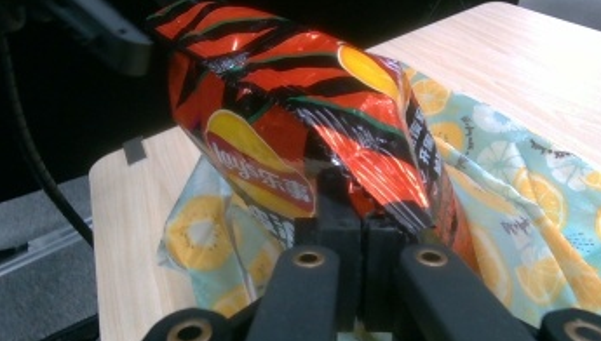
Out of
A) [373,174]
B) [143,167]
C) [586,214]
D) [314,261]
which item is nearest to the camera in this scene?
[314,261]

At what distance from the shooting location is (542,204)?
249 mm

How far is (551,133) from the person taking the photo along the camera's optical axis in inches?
12.77

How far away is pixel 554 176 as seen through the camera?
26.2cm

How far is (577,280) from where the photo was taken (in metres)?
0.202

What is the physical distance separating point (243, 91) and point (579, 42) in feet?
1.525

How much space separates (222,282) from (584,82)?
0.390m

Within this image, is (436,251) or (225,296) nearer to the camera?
(436,251)

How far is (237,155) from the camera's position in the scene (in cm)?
14.6

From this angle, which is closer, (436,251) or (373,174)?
(436,251)

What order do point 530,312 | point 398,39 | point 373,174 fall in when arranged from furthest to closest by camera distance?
point 398,39 > point 530,312 > point 373,174

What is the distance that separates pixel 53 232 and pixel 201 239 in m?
1.156

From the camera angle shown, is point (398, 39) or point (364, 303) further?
point (398, 39)

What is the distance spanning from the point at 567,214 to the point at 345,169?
9.01 inches

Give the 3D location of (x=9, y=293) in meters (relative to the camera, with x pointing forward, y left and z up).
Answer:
(1.040, 0.787, -0.333)

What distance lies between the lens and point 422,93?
0.359 metres

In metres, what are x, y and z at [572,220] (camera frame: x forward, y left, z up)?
(0.245, -0.181, -0.033)

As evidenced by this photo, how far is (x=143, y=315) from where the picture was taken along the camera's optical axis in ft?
0.893

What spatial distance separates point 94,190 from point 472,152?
356 millimetres

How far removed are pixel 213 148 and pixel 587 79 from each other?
1.296 ft

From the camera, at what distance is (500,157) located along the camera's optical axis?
10.76 inches

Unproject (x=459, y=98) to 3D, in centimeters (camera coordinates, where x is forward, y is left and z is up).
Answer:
(33.3, -14.1, 6.4)

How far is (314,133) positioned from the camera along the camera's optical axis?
10.2cm
